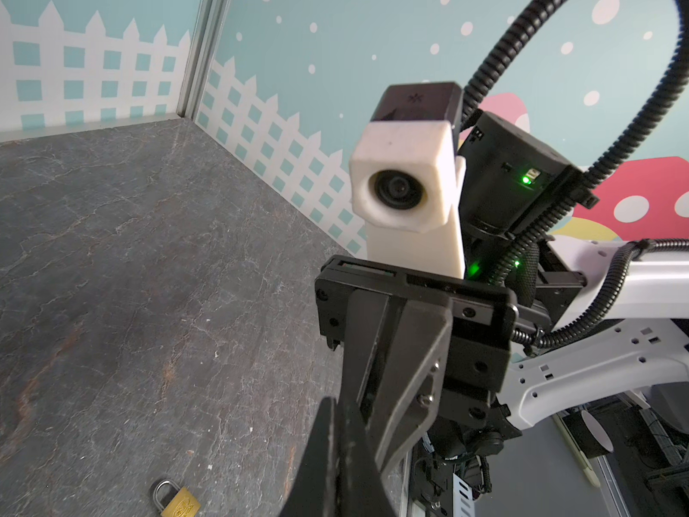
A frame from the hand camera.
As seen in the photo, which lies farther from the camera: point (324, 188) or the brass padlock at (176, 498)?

point (324, 188)

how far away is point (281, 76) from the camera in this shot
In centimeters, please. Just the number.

59.6

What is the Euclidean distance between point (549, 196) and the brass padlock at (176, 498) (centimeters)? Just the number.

37.0

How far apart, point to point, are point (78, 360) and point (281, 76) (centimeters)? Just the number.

56.8

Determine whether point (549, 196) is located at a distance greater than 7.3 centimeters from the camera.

yes

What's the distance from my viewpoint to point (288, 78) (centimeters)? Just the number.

59.3

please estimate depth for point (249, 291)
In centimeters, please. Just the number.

45.5

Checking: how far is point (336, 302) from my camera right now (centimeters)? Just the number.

15.7

